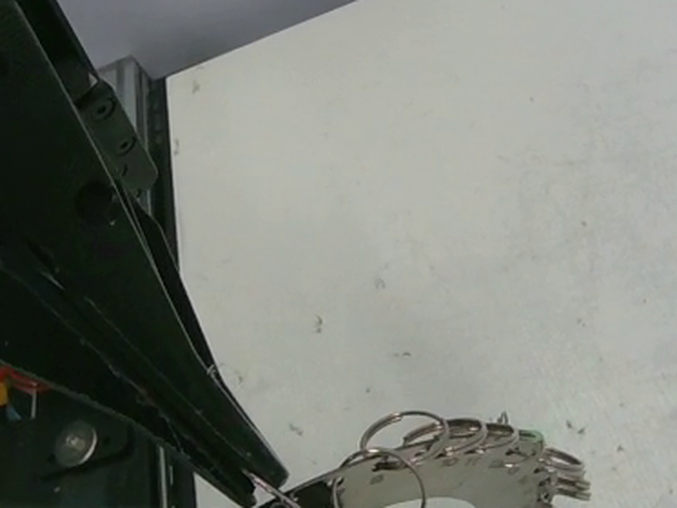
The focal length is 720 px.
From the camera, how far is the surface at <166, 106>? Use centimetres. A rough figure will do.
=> That's 60 cm.
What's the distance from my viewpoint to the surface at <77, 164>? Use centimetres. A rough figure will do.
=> Its depth is about 12 cm.
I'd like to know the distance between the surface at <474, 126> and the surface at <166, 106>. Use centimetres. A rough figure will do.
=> About 27 cm, straight-line.
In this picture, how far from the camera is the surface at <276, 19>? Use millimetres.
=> About 687 mm.
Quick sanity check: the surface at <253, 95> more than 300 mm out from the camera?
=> yes
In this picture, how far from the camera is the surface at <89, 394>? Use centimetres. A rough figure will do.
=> 13 cm or so.
